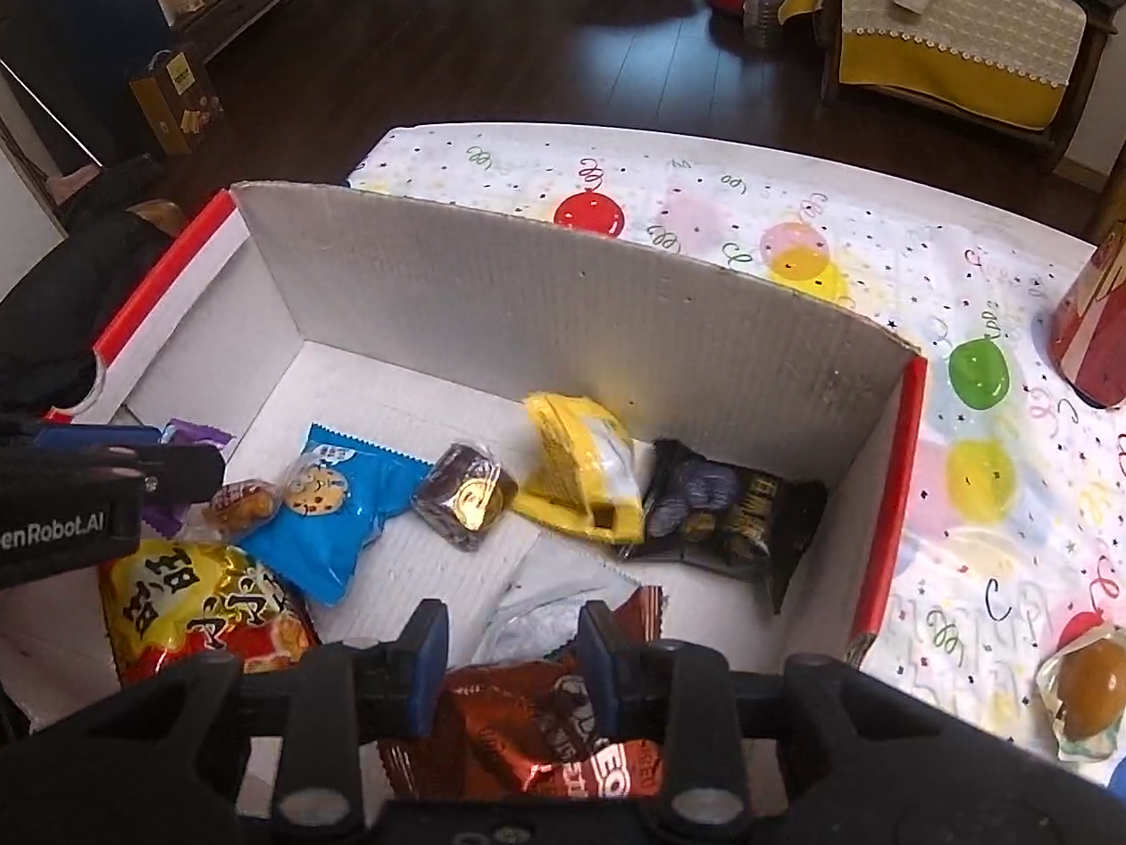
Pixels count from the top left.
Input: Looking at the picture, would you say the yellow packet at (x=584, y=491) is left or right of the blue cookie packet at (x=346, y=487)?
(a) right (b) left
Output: a
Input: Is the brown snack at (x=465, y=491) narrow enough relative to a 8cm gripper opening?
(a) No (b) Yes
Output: b
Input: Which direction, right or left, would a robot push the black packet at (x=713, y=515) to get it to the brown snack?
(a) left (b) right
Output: a
